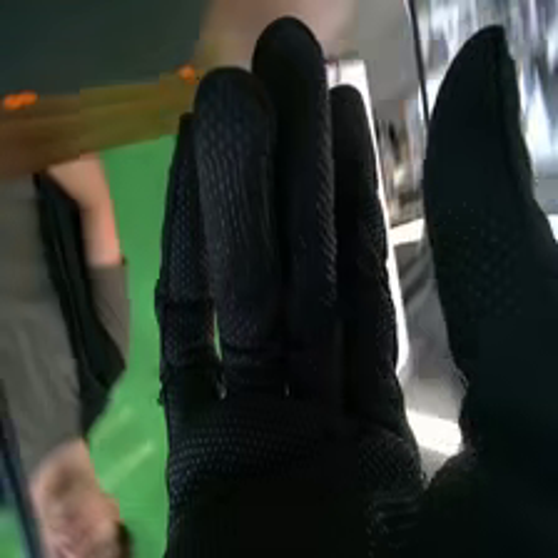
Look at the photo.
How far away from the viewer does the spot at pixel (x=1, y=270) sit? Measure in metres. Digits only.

0.575

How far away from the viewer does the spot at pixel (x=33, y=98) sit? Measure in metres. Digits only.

0.245

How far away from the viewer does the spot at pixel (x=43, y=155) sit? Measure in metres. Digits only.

0.321

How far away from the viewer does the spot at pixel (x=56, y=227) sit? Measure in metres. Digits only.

0.639

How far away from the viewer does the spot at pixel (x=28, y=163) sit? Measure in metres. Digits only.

0.320

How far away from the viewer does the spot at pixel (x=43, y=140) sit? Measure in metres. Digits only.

0.299

